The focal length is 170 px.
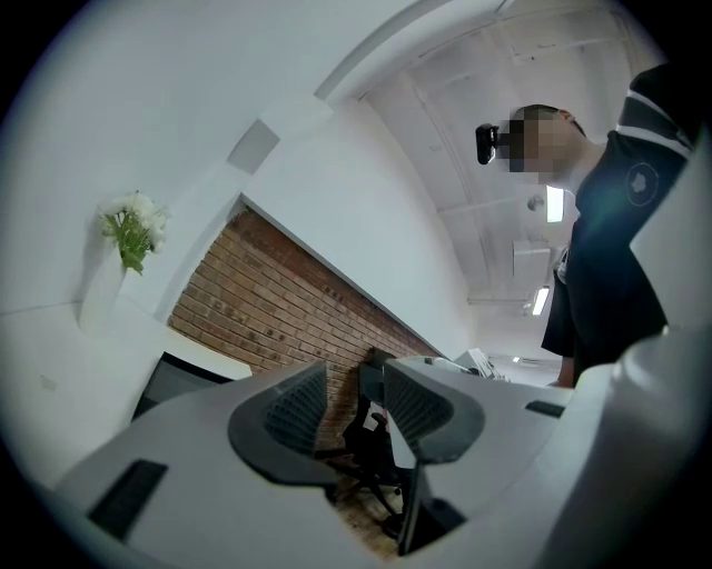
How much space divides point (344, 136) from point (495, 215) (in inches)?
83.24

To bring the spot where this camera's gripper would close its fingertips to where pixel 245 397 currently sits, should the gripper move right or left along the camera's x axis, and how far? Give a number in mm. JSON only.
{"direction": "left", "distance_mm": 57}

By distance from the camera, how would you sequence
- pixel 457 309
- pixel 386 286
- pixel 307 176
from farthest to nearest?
pixel 457 309 → pixel 386 286 → pixel 307 176

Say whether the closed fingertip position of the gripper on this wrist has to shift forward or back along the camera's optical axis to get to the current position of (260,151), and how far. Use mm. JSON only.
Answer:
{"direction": "forward", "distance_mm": 441}

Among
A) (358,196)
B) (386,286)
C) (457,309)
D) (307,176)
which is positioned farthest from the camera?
(457,309)

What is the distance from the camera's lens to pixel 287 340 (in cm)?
91.6

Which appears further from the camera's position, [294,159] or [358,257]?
[358,257]

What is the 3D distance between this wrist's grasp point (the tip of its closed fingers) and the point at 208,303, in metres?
0.90

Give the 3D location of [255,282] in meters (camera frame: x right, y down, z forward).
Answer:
(-0.527, 0.003, 0.809)

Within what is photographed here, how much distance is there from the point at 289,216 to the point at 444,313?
7.432 ft

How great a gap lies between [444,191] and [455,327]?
217.9 centimetres

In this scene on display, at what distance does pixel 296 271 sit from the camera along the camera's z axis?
0.96 m

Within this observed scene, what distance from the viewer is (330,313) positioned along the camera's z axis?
44.24 inches

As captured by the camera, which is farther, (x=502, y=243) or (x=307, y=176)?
(x=502, y=243)

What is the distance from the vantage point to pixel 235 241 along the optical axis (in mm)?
741

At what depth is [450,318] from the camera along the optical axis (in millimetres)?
2391

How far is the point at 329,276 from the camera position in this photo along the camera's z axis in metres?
1.12

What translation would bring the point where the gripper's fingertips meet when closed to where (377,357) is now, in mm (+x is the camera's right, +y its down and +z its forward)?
(175, 565, 1195)

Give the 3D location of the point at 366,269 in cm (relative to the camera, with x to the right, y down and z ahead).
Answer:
(7.8, -9.0, 117.2)

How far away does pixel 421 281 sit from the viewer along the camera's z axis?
1.71 metres

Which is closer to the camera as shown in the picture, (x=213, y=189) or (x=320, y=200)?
(x=213, y=189)

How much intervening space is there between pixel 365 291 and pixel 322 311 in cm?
32.9

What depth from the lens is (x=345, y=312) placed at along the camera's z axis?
3.948 ft

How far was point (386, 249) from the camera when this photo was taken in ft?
4.33

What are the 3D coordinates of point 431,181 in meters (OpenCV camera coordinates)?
(0.923, -1.232, 1.770)

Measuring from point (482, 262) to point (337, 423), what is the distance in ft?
10.21

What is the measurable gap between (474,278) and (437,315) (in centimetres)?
164.3
